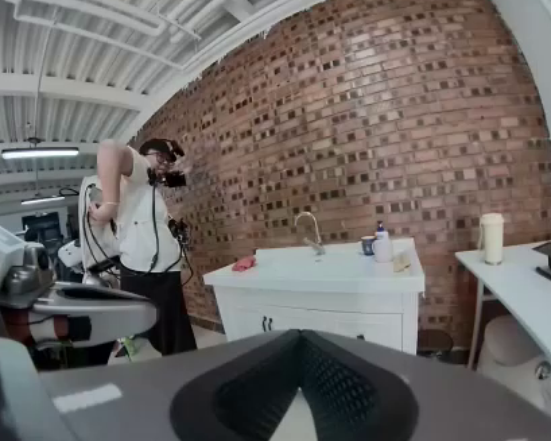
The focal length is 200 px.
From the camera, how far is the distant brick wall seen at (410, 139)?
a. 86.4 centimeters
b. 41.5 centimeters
a
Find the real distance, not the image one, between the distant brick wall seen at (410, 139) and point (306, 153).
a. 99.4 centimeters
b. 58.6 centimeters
b
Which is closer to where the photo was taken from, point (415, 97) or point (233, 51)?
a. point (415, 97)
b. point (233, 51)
a
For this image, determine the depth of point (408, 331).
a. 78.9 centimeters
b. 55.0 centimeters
b
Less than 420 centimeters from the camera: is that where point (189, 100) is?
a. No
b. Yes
b
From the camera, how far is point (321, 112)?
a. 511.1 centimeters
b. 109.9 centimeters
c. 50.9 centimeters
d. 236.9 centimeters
b
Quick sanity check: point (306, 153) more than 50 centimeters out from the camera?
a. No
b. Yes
b
